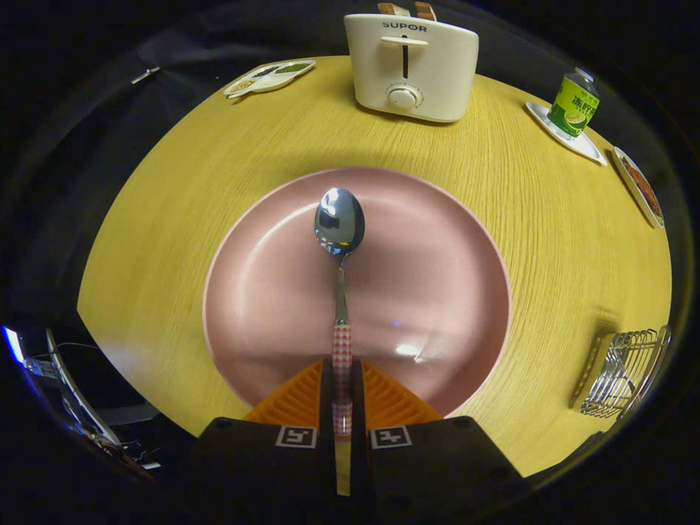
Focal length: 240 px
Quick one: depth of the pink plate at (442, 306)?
About 5.9 in.

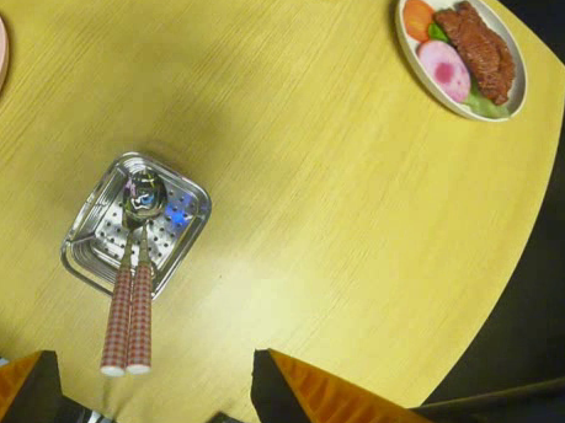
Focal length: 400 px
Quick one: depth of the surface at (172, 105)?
About 13.8 in.

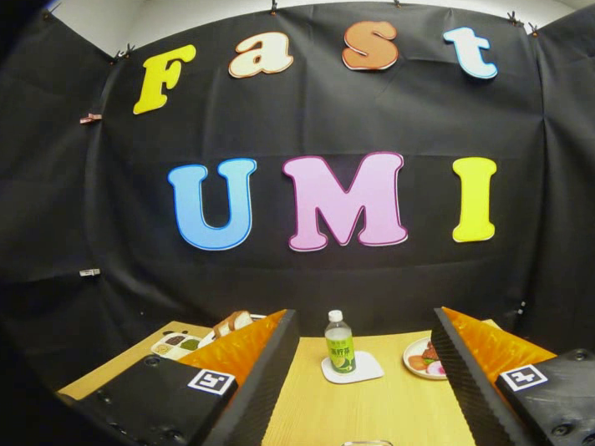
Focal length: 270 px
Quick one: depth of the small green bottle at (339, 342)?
About 21.8 in.

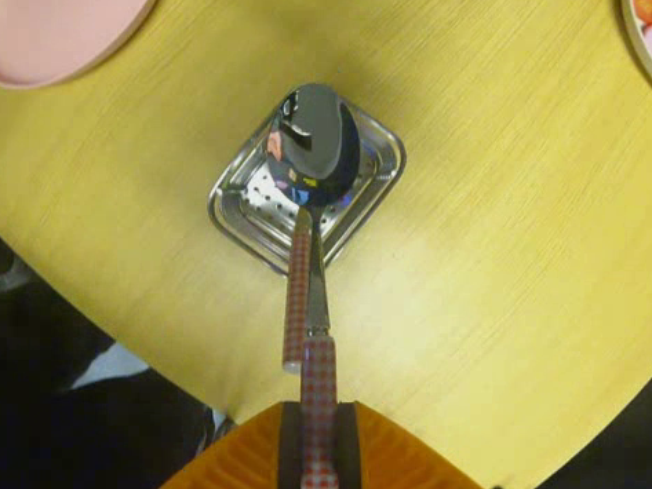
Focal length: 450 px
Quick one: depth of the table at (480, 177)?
About 13.1 in.

